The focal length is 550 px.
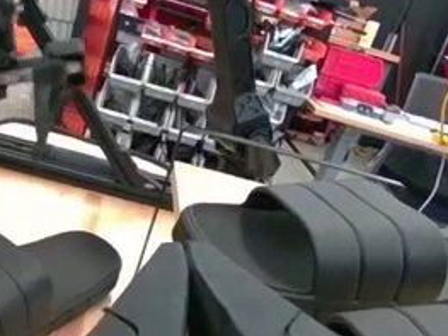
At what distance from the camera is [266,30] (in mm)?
2142

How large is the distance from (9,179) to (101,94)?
1.667 m

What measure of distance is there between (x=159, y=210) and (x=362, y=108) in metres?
1.806

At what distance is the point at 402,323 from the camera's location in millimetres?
219

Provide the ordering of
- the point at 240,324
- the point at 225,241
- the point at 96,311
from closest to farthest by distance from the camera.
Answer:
the point at 240,324 → the point at 225,241 → the point at 96,311

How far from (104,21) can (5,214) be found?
1.863m

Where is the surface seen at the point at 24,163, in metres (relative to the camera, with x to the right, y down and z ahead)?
(-0.255, -0.007, 0.670)

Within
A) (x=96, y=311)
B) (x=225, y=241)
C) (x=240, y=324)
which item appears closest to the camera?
(x=240, y=324)

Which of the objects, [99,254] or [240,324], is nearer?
[240,324]

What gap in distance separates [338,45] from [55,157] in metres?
1.837

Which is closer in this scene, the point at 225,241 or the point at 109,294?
the point at 225,241

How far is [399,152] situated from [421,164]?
137mm

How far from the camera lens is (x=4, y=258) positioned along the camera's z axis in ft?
1.258

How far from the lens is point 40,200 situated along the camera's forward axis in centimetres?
62.4

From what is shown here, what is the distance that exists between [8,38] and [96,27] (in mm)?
1947

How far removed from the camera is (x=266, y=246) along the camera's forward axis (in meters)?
0.305

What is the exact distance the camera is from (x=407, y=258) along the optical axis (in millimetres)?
297

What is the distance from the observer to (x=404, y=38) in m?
4.608

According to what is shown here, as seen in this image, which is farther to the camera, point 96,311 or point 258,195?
point 96,311

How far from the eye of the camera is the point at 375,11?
452.3cm

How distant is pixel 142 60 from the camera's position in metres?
2.210

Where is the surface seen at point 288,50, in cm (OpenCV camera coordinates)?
(23.4, -45.0, 217.1)

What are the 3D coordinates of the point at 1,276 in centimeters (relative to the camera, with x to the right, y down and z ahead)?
(-15.9, 7.8, 36.9)
